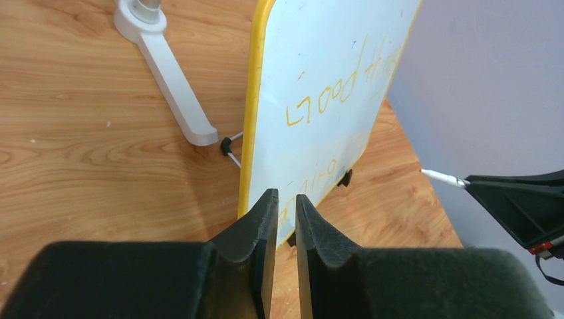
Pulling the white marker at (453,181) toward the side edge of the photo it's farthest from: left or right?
left
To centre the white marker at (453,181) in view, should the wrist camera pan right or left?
right
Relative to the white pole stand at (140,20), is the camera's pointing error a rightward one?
yes
